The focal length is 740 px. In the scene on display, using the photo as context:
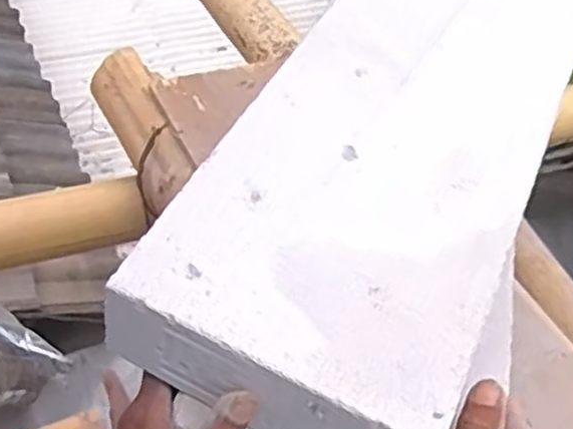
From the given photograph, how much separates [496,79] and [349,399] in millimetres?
322

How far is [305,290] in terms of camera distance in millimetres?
447

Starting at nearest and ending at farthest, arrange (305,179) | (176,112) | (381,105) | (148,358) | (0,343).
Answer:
(148,358) → (305,179) → (381,105) → (176,112) → (0,343)

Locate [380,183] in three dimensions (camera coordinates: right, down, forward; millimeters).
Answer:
(60, -21, 518)

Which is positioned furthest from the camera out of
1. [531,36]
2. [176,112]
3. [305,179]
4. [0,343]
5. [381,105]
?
[0,343]

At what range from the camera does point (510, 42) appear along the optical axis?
2.147ft

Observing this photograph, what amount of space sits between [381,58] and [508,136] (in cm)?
11.5

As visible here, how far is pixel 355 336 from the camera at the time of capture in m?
0.428

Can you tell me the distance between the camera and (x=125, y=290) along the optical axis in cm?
41.8

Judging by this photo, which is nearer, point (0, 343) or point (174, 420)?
point (174, 420)

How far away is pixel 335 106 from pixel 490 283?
6.73 inches

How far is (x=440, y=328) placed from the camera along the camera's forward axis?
1.444ft

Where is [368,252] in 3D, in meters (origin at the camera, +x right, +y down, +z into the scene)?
(0.048, 0.023, 0.477)

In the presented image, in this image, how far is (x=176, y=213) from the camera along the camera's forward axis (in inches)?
18.31

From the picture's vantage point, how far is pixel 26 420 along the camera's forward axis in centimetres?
197.1

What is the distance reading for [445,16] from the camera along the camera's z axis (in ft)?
2.200

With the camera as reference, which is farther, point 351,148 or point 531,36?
point 531,36

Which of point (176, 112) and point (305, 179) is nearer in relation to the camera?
point (305, 179)

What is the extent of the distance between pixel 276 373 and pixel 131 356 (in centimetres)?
9.5

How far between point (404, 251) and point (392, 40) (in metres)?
0.224

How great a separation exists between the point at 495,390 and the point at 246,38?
0.701 m

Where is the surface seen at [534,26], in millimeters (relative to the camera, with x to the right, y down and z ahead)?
(203, -158, 674)

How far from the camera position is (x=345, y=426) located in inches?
16.16
